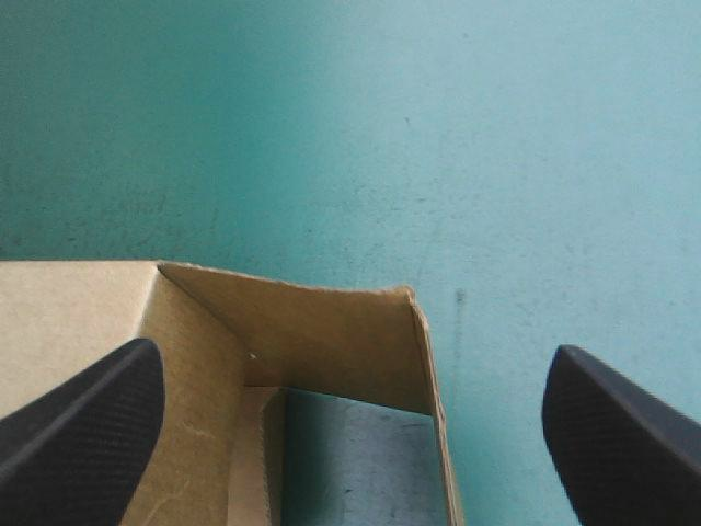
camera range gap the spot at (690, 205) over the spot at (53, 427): 29 cm
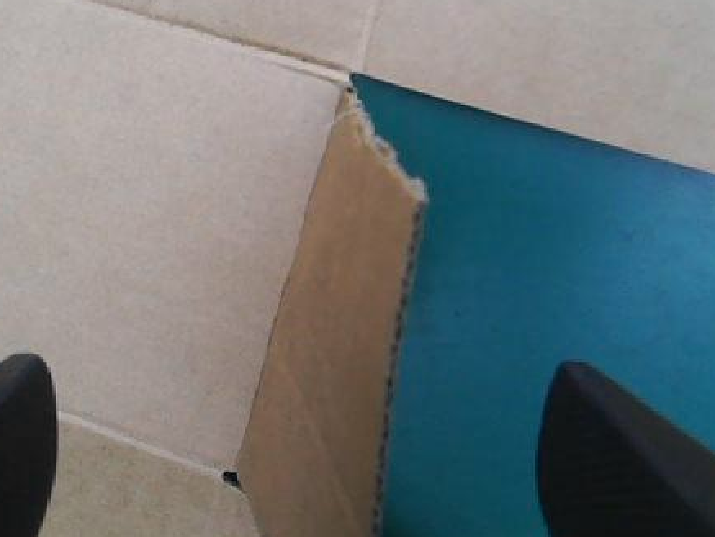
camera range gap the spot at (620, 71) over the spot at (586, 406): 7 cm
